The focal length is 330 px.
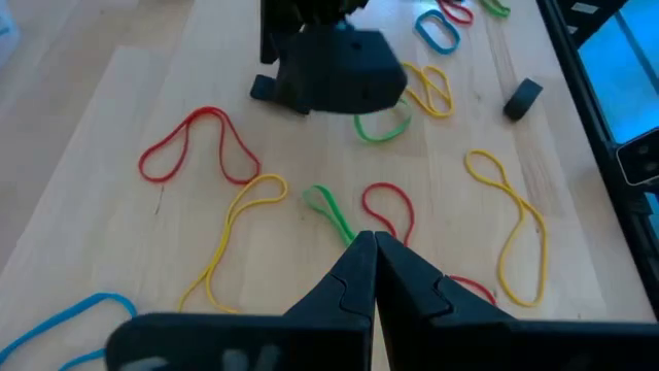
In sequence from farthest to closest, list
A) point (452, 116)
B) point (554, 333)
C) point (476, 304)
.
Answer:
point (452, 116), point (476, 304), point (554, 333)

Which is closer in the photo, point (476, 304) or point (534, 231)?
point (476, 304)

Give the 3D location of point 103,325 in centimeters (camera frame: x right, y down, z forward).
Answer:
(-13.5, 8.0, 19.5)

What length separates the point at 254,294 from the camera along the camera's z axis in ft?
0.715

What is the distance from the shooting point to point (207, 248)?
226 millimetres

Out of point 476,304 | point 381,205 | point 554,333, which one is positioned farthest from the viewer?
point 381,205

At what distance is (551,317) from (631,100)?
221.9 centimetres

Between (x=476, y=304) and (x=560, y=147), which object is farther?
(x=560, y=147)

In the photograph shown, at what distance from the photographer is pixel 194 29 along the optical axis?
31.5cm

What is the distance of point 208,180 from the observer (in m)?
0.248

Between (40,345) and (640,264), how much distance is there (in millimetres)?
447

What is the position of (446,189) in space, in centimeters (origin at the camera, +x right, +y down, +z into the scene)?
(9.8, 0.0, 28.6)

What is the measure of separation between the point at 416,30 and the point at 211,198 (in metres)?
0.295

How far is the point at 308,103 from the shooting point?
0.180 metres

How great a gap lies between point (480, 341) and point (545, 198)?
1.041 ft

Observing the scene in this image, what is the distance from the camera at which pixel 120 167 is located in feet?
0.788

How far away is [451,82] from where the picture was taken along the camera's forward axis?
1.141ft

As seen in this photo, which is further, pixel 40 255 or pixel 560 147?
pixel 560 147

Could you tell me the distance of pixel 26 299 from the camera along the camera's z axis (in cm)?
19.3

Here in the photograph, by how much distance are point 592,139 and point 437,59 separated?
18.7 cm

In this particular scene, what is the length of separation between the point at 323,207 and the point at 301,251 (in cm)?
3.9

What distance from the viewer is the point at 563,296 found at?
261 mm

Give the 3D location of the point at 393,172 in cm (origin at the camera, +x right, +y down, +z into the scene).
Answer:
(5.2, -1.4, 28.3)
